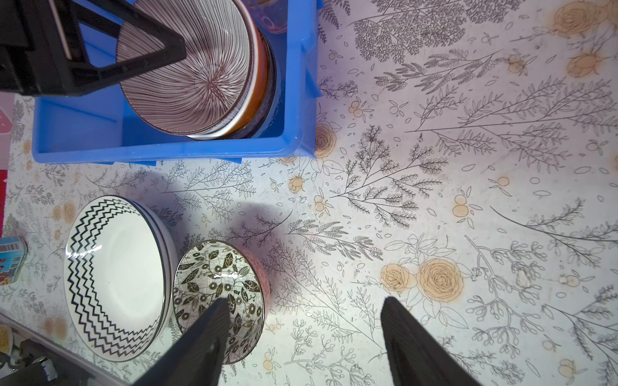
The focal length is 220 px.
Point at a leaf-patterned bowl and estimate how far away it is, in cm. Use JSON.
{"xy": [217, 271], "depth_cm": 27.5}
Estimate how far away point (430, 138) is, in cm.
21.8
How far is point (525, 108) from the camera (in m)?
0.194
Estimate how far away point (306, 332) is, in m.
0.252
